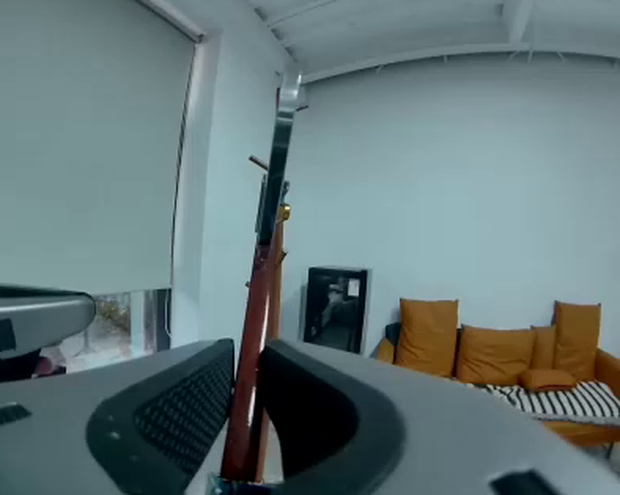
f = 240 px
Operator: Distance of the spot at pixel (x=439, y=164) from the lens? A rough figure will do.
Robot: Roughly 67 inches.
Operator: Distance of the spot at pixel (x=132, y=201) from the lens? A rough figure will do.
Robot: Roughly 37 inches.
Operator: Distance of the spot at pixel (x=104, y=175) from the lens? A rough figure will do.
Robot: Roughly 31 inches.
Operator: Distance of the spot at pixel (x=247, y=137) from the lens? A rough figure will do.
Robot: Roughly 57 inches.
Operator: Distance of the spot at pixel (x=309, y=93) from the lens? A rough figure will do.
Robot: Roughly 82 inches.
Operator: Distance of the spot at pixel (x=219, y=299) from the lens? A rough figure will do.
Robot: Roughly 50 inches.
